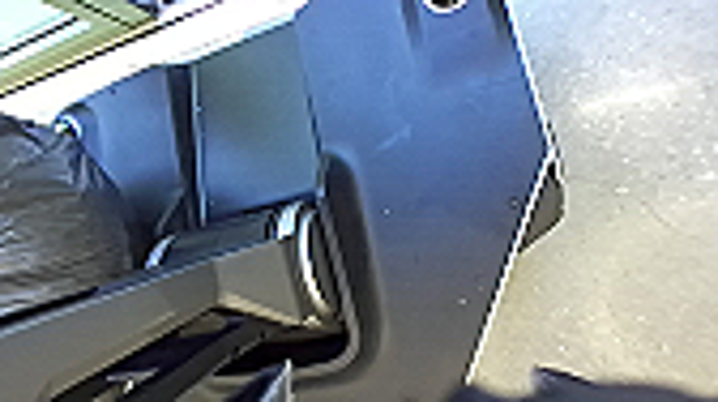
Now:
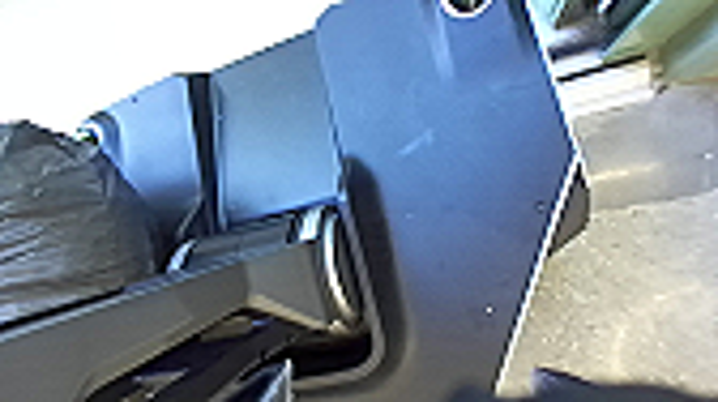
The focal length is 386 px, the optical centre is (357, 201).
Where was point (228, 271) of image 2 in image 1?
[202, 271]
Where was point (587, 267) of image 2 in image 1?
[564, 259]
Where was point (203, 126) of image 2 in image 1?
[181, 118]
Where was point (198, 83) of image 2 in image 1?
[177, 74]
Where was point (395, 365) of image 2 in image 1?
[372, 356]
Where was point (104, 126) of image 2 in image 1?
[82, 118]
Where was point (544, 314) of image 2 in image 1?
[522, 305]
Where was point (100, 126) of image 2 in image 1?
[77, 118]
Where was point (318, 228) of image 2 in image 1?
[295, 224]
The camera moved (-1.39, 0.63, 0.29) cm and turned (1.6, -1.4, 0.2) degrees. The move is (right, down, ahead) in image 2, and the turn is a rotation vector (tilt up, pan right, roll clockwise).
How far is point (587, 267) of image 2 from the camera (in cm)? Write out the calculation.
Same point in image 1: (564, 259)
Lens distortion: small
With the camera's turn undone = (564, 259) rotated by (-1.6, 1.4, -0.2) degrees = (578, 270)
Shift in x = 578 - 587 = -9 px, too small to triangulate
Estimated depth ~ 62.1 cm
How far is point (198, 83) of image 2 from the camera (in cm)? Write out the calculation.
Same point in image 1: (177, 74)
Lens distortion: small
With the camera's turn undone = (177, 74) rotated by (-1.6, 1.4, -0.2) degrees = (189, 88)
Shift in x = 189 - 198 = -9 px, too small to triangulate
Estimated depth ~ 57.2 cm
